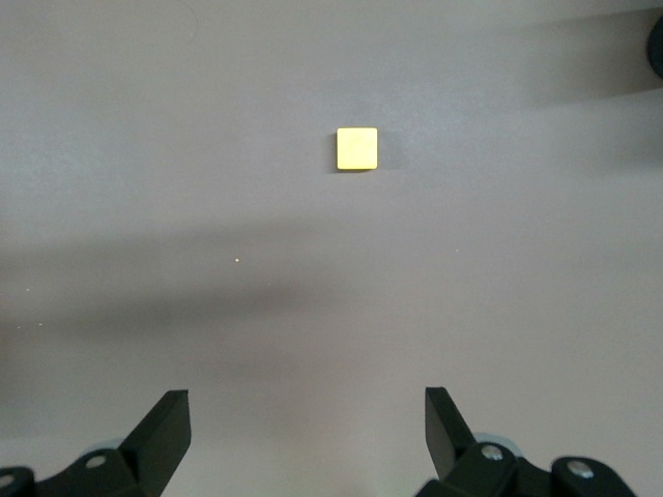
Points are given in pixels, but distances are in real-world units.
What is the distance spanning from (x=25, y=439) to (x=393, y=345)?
0.599m

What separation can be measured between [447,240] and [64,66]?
22.03 inches

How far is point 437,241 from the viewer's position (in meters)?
0.560

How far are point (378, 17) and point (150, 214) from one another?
1.316 feet

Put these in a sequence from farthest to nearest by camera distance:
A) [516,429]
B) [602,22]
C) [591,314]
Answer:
[516,429] > [591,314] > [602,22]

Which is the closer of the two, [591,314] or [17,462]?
[591,314]

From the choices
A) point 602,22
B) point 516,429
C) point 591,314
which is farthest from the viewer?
point 516,429

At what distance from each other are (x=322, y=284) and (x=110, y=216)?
0.313 meters

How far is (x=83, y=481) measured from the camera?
0.315ft

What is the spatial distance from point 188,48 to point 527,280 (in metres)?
0.558

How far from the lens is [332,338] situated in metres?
0.590

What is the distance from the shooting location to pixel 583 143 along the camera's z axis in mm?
530

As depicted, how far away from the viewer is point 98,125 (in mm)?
534

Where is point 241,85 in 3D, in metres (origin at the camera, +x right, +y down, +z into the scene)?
(-0.121, -0.216, 0.522)

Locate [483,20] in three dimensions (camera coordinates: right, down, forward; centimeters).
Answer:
(18.9, -29.1, 50.3)

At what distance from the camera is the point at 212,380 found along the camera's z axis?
1.988 feet

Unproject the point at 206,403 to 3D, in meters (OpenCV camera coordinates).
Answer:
(-0.196, 0.236, 0.614)

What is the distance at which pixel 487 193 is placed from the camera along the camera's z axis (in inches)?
21.48

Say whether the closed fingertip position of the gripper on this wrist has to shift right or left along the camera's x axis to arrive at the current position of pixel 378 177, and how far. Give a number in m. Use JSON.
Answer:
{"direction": "right", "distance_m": 0.071}

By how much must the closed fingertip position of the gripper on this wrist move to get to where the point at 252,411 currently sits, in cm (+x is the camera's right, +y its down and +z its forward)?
(-11.5, 18.9, 45.2)

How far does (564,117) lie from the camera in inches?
20.64

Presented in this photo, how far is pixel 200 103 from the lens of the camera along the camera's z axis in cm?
52.7

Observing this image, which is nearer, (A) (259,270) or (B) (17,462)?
(A) (259,270)

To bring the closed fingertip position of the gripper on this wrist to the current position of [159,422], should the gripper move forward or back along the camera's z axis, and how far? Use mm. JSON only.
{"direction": "back", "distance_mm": 39}

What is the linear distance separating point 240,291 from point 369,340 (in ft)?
0.656

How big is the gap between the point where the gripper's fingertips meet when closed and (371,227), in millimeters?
409

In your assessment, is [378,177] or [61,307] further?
[61,307]
